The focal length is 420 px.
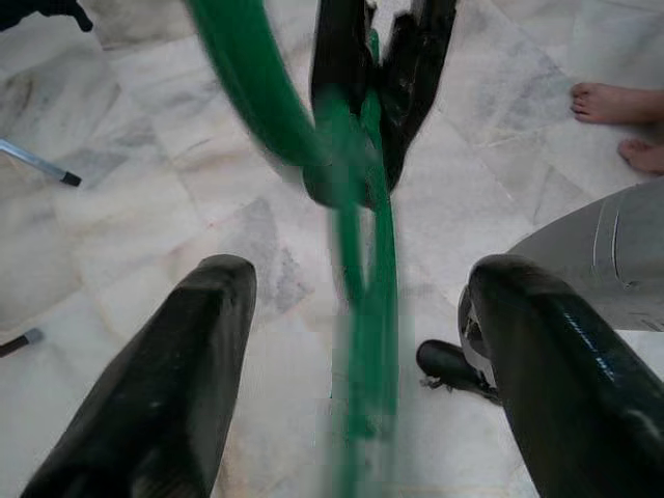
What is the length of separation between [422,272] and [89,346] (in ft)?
2.225

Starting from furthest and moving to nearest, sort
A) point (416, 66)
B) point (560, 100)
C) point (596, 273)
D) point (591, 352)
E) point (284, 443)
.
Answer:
point (560, 100), point (284, 443), point (596, 273), point (416, 66), point (591, 352)

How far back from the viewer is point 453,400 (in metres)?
0.734

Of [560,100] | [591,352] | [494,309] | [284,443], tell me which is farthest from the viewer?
[560,100]

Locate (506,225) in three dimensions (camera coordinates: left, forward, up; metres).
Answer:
(-0.347, 0.863, 0.044)

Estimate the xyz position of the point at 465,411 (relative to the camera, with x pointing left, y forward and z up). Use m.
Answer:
(-0.221, 0.725, -0.280)

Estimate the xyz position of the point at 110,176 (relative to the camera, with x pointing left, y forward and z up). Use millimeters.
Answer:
(516, 973, 162)

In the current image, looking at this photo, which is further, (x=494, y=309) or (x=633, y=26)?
(x=633, y=26)

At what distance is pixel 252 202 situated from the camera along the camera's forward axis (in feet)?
3.001

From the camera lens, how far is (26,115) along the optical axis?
106.2cm

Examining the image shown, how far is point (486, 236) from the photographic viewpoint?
857mm

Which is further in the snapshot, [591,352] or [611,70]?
[611,70]

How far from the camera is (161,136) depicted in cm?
99.7

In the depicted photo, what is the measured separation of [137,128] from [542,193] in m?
0.928

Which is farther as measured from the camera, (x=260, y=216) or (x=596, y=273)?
(x=260, y=216)

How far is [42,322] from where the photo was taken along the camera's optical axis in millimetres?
873

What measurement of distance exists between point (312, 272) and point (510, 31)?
787 millimetres

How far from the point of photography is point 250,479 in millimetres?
722

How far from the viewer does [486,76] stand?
3.309 ft

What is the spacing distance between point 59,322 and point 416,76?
3.190 ft

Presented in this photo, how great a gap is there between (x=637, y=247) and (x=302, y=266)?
66.5 cm

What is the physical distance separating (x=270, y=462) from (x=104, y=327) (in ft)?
1.408

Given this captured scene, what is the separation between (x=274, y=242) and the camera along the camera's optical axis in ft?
2.882
